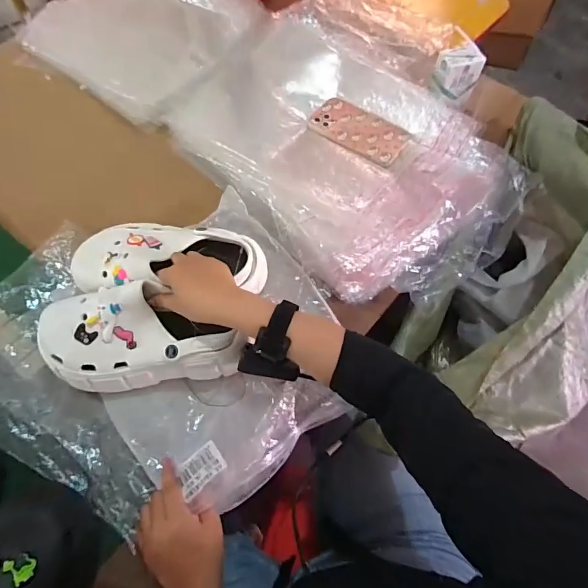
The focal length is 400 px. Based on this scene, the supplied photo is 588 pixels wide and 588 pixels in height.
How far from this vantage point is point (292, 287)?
0.578 m

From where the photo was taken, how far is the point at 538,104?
2.073 ft

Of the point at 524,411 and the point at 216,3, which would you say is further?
the point at 216,3

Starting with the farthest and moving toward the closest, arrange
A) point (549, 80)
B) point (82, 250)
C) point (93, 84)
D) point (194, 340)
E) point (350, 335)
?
point (549, 80) > point (93, 84) > point (82, 250) > point (194, 340) > point (350, 335)

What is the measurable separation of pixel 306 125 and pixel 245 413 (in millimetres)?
473

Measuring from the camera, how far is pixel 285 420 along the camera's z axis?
1.578 feet

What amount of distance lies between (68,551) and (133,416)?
5.75 inches

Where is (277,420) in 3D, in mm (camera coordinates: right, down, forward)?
(-19, 150, 474)

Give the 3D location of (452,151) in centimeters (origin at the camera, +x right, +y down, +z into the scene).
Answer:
(25.2, -22.6, 63.3)

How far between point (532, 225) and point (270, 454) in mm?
556

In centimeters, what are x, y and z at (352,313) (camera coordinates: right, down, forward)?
(8.6, 2.8, 58.4)

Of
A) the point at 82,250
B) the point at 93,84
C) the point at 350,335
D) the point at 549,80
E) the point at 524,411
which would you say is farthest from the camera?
the point at 549,80

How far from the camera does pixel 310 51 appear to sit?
70.9 centimetres

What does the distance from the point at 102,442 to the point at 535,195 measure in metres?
0.724

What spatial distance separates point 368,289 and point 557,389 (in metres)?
0.355

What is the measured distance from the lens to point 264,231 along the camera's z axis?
0.608 metres

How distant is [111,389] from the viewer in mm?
490

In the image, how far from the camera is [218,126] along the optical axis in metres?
0.689

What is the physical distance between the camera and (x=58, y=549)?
384 mm

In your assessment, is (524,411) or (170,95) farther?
(170,95)

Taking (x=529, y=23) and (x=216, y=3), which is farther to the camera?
(x=529, y=23)

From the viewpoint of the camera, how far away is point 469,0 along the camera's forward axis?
3.003 feet

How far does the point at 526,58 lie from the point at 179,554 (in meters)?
1.878
